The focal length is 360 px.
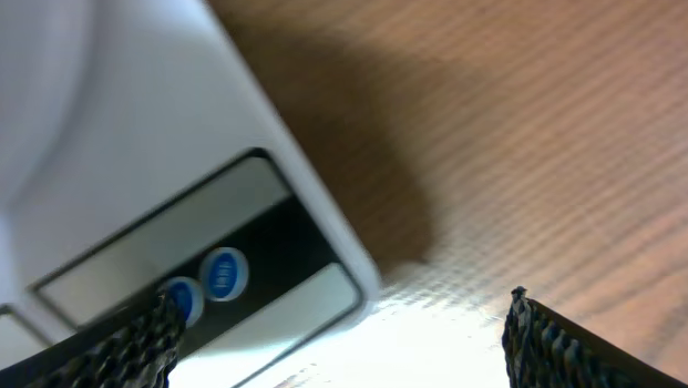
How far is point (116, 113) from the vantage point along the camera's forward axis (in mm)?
85

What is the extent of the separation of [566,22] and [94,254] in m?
0.16

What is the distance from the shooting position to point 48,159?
3.23 inches

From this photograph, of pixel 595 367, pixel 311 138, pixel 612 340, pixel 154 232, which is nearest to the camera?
pixel 595 367

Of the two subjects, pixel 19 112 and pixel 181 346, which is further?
pixel 181 346

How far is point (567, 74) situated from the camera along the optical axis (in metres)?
0.12

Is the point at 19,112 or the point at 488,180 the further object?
the point at 488,180

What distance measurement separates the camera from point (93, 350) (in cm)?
6.8

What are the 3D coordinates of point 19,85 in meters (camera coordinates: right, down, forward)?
(-0.064, -0.021, 0.071)

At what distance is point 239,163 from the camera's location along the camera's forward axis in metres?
0.09

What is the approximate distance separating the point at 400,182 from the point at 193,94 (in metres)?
0.07

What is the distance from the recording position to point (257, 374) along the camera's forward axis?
105 millimetres

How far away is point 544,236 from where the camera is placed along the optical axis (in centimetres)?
13.0

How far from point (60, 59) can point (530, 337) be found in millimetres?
123

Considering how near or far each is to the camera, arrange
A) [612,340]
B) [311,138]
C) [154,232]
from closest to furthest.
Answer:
[154,232], [311,138], [612,340]

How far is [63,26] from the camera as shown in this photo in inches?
2.85

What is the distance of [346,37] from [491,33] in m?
0.05

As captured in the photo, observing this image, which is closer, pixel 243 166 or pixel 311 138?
pixel 243 166

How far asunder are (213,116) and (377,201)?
5.8cm

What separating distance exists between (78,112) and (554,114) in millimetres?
142

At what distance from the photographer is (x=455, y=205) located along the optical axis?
0.406 ft

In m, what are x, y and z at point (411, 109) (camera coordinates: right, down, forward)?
(0.022, -0.028, 0.118)

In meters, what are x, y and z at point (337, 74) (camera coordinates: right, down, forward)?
(-0.002, -0.038, 0.114)
